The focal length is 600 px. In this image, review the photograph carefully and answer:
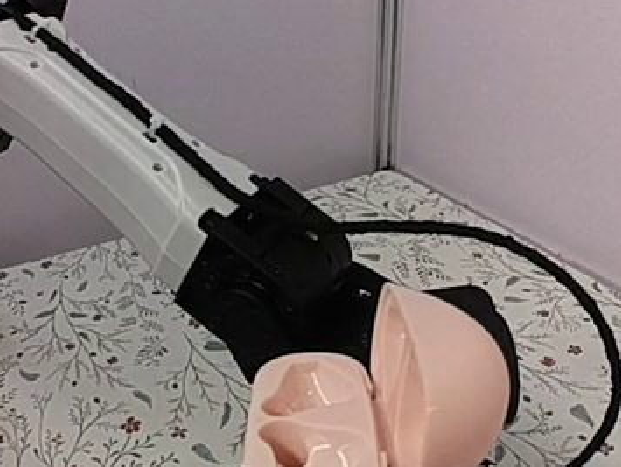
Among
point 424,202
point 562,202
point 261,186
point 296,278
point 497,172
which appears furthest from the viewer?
point 424,202

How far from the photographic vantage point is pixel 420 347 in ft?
0.26

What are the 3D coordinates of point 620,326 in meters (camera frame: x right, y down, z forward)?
(0.356, 0.112, 0.622)

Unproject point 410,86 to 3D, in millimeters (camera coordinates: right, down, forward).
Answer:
(169, -247, 978)

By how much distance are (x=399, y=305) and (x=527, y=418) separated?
487mm

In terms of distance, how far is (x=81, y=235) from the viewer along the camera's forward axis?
0.84 meters

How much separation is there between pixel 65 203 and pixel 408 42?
23.75 inches

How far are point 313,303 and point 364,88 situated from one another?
2.599 feet

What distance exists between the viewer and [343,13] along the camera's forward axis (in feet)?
3.04

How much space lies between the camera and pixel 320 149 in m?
1.02

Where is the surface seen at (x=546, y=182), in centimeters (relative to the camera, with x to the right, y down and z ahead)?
(32.6, -6.6, 77.7)

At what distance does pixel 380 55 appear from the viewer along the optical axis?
0.99 metres

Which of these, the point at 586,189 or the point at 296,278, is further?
the point at 586,189

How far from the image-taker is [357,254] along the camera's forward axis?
30.60 inches

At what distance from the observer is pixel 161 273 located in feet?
0.96

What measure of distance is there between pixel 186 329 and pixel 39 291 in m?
0.21

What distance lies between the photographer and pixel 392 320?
0.09m

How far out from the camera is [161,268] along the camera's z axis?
0.956 feet

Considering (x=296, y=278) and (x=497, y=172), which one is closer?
(x=296, y=278)

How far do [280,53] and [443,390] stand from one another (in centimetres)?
88.0

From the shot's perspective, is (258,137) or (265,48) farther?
(258,137)

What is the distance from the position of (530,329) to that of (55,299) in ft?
1.82

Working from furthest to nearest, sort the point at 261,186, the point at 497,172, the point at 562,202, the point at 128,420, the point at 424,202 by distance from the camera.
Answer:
the point at 424,202
the point at 497,172
the point at 562,202
the point at 128,420
the point at 261,186
